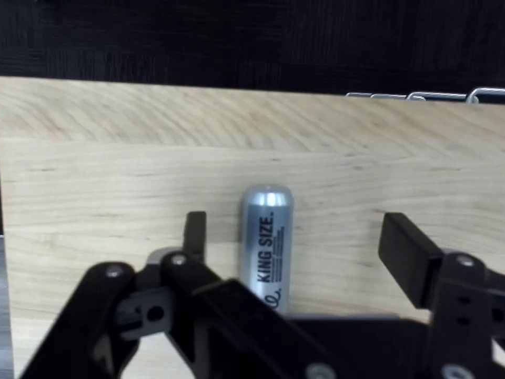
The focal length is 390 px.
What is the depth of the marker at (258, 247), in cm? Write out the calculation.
Physical size: about 2.1 cm
Edges: (239, 247), (291, 249)
Size in pixels = sqrt((291 - 239)^2 + (249 - 247)^2) = 52 px
Distance = focal length * physical size / size in pixels = 390 * 2.1 / 52 = 15.8 cm
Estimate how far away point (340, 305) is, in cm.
18.1
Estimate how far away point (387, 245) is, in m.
0.159
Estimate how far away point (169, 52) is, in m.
0.959
